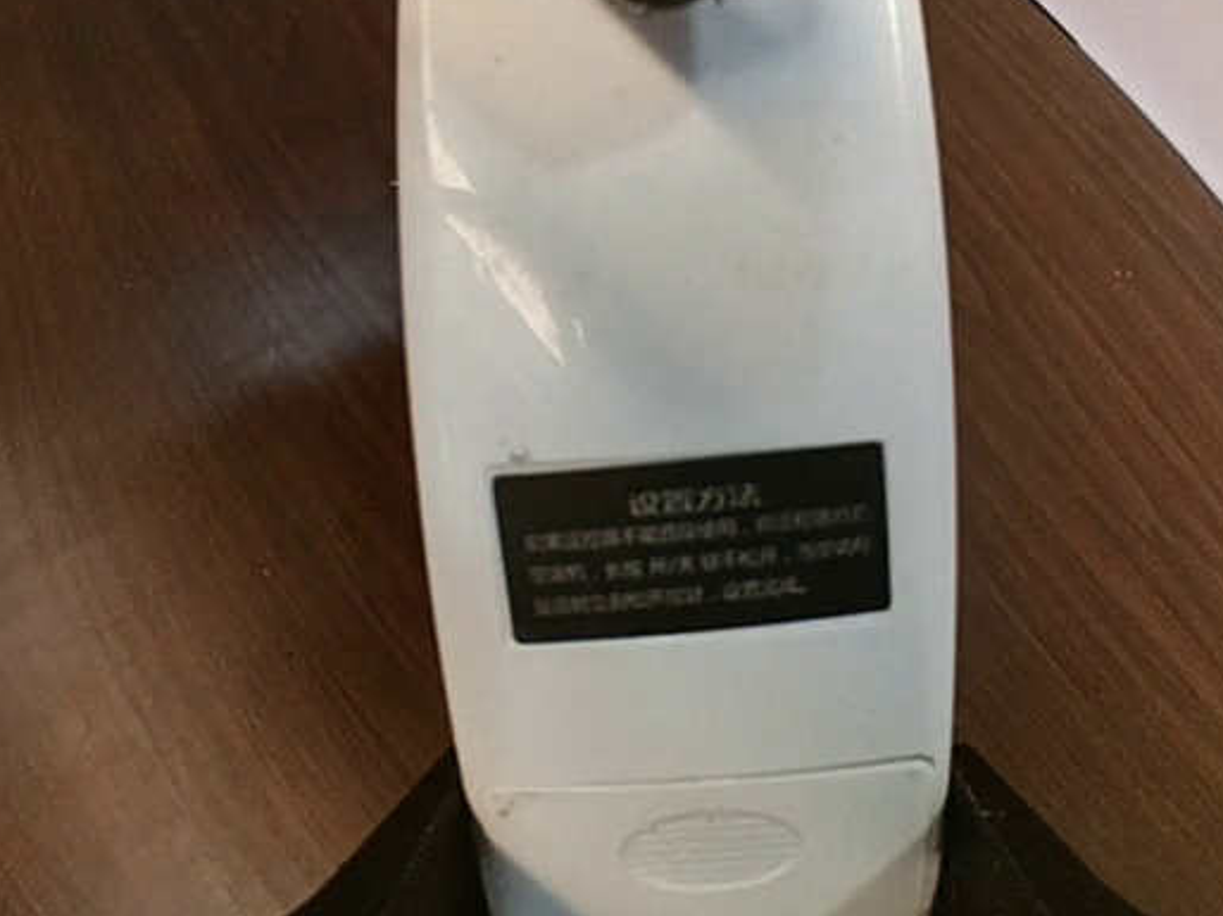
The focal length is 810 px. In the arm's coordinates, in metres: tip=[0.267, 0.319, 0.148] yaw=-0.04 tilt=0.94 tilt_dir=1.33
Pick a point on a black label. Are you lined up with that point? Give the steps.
Black label: at (750, 538)
Spot straight below the gripper: (710, 793)
Gap right in the picture ~ -0.005 m (measured parallel to the ground, though from here the point appears right of the landing spot)
Gap up in the picture ~ 0.024 m
Picture right, in the arm's axes = (cos(yaw), sin(yaw)) = (cos(-0.04), sin(-0.04)) = (0.999, -0.040)
Picture up, in the arm's axes = (-sin(yaw), cos(yaw)) = (0.040, 0.999)
Move = gap right * picture right + gap up * picture up = -0.005 * (0.999, -0.040) + 0.024 * (0.040, 0.999) = (-0.004, 0.024) m
New position = tip + move = (0.267, 0.319) + (-0.004, 0.024) = (0.263, 0.343) m
Length of the move = sqrt((-0.004)**2 + 0.024**2) = 0.024 m
Lined up (within 0.02 m)? 0.024 >= 0.02, so no
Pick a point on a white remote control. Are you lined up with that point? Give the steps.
White remote control: at (672, 229)
Spot straight below the gripper: (710, 793)
Gap right in the picture ~ -0.016 m
Gap up in the picture ~ 0.047 m
Picture right, in the arm's axes = (cos(yaw), sin(yaw)) = (cos(-0.04), sin(-0.04)) = (0.999, -0.040)
Picture up, in the arm's axes = (-sin(yaw), cos(yaw)) = (0.040, 0.999)
Move = gap right * picture right + gap up * picture up = -0.016 * (0.999, -0.040) + 0.047 * (0.040, 0.999) = (-0.014, 0.048) m
New position = tip + move = (0.267, 0.319) + (-0.014, 0.048) = (0.253, 0.367) m
Length of the move = sqrt((-0.014)**2 + 0.048**2) = 0.050 m
Lined up (within 0.02 m)? 0.050 >= 0.02, so no
